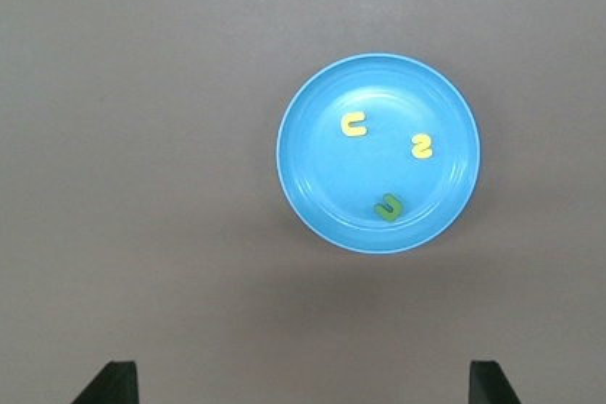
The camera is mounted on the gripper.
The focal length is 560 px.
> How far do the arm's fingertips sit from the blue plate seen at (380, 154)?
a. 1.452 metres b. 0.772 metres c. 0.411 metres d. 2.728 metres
c.
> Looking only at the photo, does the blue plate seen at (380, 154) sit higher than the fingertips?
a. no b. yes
b.
